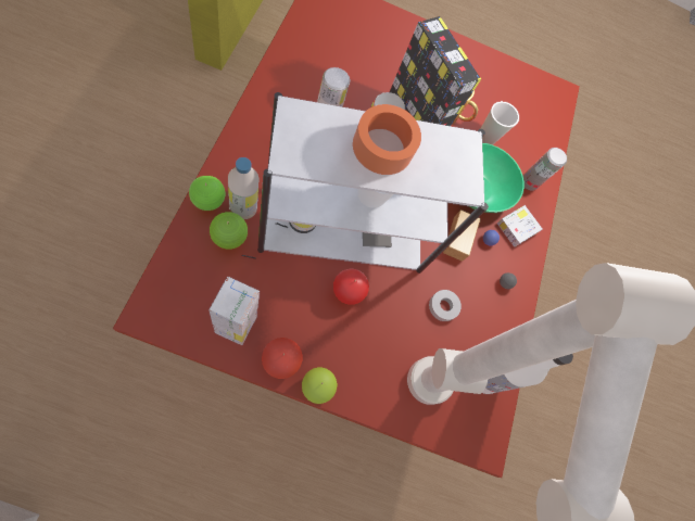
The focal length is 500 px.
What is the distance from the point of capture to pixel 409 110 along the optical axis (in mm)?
1227

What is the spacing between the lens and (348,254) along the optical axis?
1156 millimetres

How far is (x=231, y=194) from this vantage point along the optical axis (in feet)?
3.444

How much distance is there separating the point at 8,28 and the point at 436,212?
190.5 cm

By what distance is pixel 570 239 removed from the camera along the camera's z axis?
2.091 metres

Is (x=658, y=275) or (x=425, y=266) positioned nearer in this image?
(x=658, y=275)

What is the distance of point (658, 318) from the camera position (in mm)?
486

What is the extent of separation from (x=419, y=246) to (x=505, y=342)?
504 mm

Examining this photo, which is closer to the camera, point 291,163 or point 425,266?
point 291,163

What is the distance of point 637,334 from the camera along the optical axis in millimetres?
499

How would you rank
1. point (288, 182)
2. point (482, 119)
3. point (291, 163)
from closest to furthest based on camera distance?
point (291, 163)
point (288, 182)
point (482, 119)

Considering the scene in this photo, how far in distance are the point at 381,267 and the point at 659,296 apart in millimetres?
719

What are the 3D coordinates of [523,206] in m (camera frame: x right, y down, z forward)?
(0.452, -0.138, 1.272)

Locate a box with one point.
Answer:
[235,310]

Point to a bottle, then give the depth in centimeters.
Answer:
[243, 189], 101.4 centimeters

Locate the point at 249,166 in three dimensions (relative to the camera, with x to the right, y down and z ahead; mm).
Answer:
(-193, -184, 975)

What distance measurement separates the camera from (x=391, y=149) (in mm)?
866

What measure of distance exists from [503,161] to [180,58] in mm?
1425

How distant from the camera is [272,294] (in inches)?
43.14

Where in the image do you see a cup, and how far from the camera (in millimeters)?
(503,117), 1311 millimeters
